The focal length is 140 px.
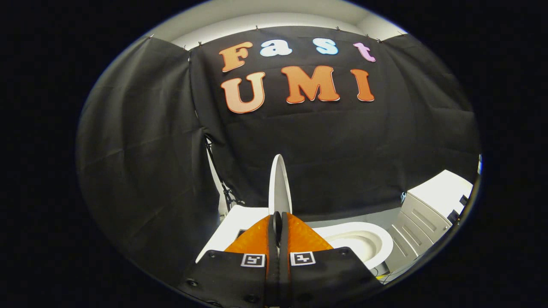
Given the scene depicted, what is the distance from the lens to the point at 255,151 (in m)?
1.089

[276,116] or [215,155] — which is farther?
[215,155]

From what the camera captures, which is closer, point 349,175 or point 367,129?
point 367,129

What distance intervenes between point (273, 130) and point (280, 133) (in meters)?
0.058

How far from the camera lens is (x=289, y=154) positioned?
105.6 centimetres

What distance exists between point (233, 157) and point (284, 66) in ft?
3.213

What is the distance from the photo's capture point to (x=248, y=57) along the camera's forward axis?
816 millimetres

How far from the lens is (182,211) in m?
0.732

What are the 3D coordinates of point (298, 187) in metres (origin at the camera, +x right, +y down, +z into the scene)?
(0.172, 0.270, 1.156)

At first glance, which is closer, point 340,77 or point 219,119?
point 340,77

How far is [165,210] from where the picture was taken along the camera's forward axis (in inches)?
23.12

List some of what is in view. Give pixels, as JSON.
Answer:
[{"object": "white drawer cabinet", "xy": [432, 205]}, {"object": "white toilet lid", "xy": [280, 184]}, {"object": "black booth cloth", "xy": [141, 171]}]

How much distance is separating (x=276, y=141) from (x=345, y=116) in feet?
1.881

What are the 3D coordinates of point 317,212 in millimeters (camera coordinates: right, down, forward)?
(374, 585, 1247)

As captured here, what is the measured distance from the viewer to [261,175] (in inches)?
46.42

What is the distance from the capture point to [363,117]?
2.923ft

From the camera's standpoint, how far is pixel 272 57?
806 mm

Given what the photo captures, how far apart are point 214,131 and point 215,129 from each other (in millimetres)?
22
